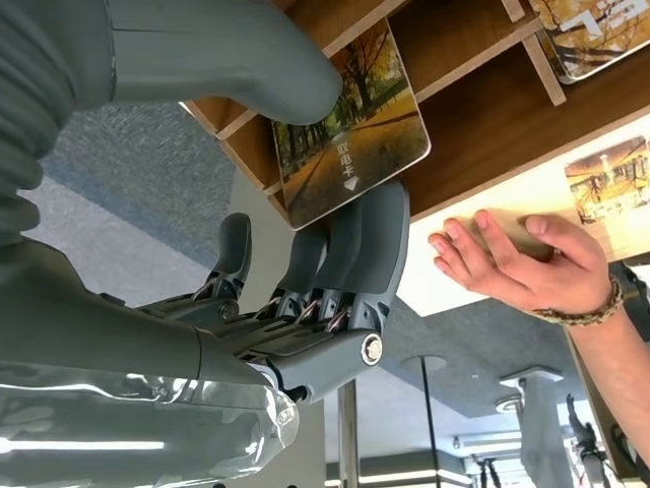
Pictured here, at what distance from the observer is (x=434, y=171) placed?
12.9 centimetres

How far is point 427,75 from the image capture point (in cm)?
11.0

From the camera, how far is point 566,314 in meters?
0.377

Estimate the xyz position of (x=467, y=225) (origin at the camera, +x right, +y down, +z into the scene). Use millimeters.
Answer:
(119, -16, 361)

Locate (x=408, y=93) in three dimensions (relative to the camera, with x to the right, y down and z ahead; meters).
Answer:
(0.021, -0.038, 0.109)

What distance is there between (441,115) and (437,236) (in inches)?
9.65

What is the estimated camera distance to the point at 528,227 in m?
0.351

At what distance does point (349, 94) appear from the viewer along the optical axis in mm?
118

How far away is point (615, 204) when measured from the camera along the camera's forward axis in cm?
34.3

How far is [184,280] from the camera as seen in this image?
1.617 meters

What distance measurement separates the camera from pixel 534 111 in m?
0.118

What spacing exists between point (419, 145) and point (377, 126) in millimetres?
13

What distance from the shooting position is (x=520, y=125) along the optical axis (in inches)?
4.68

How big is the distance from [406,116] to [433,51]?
2.0 cm

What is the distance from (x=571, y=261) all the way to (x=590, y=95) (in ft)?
0.922

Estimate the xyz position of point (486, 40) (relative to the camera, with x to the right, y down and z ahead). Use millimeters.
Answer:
(39, -49, 104)

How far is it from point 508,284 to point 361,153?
0.290 meters
